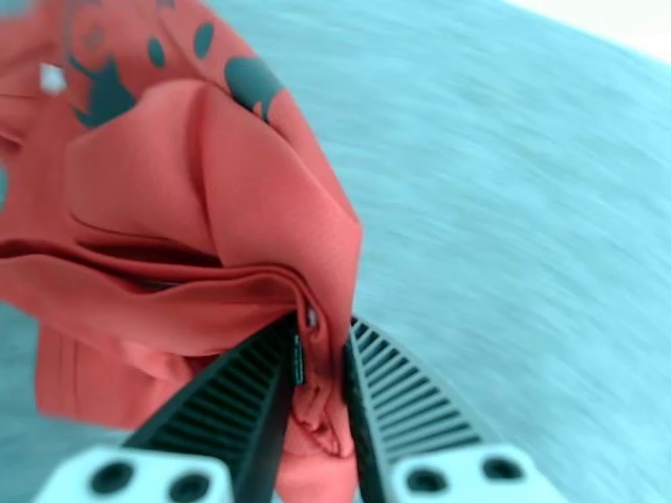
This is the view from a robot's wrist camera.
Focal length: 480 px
Estimate the distance between the camera and pixel x=445, y=231. Tell me briefly. -> 251 mm or so.
How far into the scene is pixel x=571, y=446, counting from the camera? Tell me briefly. -> 246 mm from the camera.
Please report the distance between the lens and pixel x=578, y=427. Tell me briefly. -> 247 mm, roughly.
How far is pixel x=598, y=196 from pixel x=571, y=446? Tell me briefly. -> Best guess: 133 mm.
What's the range from the camera to pixel x=598, y=196? Tell me briefly. -> About 261 mm from the camera.
